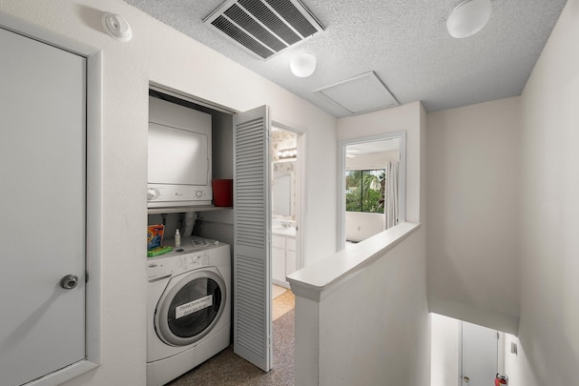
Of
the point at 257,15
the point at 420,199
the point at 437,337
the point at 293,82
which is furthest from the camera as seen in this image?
the point at 437,337

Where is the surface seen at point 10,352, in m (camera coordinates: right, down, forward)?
(-1.06, 0.60, 0.89)

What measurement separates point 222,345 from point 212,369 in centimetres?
18

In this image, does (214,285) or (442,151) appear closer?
(214,285)

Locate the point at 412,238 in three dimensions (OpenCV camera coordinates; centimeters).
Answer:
(111, 41, 211)

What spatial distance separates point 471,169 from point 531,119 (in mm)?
790

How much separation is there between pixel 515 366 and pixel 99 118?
4.24m

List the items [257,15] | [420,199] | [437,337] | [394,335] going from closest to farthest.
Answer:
[257,15], [394,335], [420,199], [437,337]

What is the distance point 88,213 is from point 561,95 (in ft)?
8.11

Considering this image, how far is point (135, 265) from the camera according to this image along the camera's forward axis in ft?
4.07

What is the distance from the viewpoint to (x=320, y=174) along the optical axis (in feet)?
8.84

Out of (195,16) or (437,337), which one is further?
(437,337)

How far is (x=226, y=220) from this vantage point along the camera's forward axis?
206 centimetres

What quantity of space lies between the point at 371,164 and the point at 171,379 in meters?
4.79

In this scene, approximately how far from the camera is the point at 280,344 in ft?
6.44

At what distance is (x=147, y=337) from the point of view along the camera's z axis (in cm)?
143

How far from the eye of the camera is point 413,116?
2486 mm

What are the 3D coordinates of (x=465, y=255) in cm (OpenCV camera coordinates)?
(198, 71, 263)

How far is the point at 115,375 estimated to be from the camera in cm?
115

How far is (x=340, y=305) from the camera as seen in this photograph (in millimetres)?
947

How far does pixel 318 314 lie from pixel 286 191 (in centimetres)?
300

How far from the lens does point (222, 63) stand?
5.45ft

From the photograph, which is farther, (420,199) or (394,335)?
(420,199)
